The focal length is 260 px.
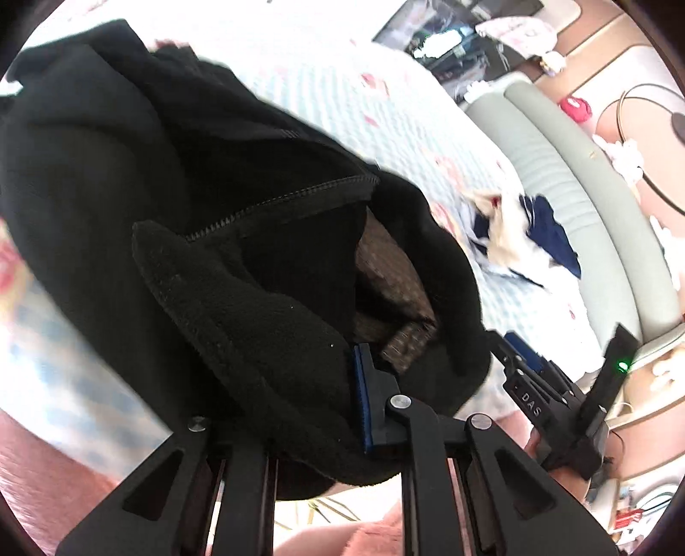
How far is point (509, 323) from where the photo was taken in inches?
13.73

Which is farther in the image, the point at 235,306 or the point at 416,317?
the point at 416,317

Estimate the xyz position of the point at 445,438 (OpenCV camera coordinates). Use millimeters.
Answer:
(33, 47, 67)

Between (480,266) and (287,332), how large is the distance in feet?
1.222

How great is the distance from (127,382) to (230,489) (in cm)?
6.6

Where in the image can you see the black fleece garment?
(180, 205)

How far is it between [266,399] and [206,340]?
0.080 feet

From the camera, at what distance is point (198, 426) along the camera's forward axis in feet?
0.211

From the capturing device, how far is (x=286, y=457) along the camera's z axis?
6.6 cm

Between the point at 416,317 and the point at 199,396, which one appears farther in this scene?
the point at 416,317

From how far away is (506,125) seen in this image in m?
1.055

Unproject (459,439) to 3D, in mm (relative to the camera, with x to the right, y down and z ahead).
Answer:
(37, 48, 65)

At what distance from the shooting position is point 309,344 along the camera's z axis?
91 mm

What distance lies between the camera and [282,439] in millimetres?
65

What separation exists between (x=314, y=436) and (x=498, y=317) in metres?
0.366

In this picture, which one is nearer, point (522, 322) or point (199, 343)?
point (199, 343)

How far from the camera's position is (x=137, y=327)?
0.250 feet

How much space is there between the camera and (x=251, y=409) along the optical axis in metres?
0.067
